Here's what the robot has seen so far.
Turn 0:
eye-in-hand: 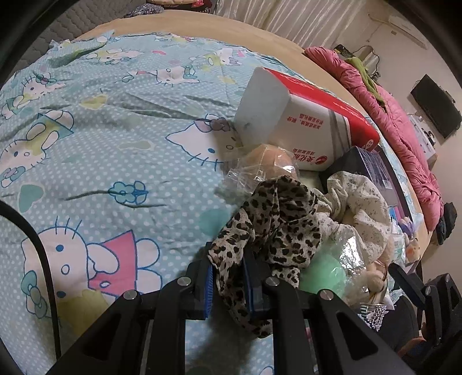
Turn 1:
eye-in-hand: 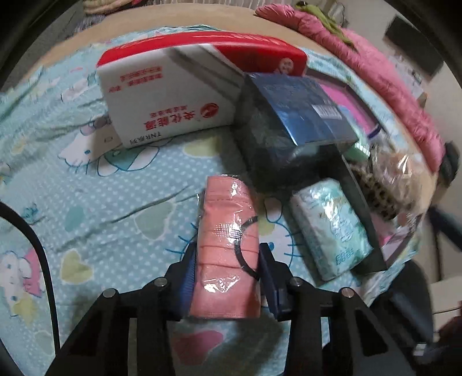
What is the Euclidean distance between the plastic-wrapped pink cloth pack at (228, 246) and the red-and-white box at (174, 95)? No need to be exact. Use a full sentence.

The distance of the plastic-wrapped pink cloth pack at (228, 246) from the red-and-white box at (174, 95) is about 11 centimetres.

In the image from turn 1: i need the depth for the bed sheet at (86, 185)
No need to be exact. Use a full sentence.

From where the picture was taken, the bed sheet at (86, 185) is about 11 centimetres away.

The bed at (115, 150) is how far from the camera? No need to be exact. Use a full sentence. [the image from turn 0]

The bed at (115, 150) appears at a camera distance of 13 centimetres.

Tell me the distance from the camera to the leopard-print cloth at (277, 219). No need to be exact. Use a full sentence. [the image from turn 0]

From where the picture was taken, the leopard-print cloth at (277, 219) is about 12 centimetres away.

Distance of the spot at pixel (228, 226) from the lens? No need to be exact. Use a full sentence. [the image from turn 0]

Relative to the camera, the spot at pixel (228, 226) sits at a depth of 12 centimetres.

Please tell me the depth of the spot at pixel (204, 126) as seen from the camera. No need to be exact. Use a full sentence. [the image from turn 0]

Relative to the camera, the spot at pixel (204, 126) sits at a depth of 18 centimetres.

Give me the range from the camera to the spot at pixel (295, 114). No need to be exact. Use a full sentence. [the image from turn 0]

The spot at pixel (295, 114) has a depth from the camera of 12 centimetres.

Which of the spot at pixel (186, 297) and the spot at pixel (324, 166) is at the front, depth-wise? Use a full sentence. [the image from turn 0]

Of the spot at pixel (186, 297) and the spot at pixel (324, 166), the camera is closer to the spot at pixel (186, 297).

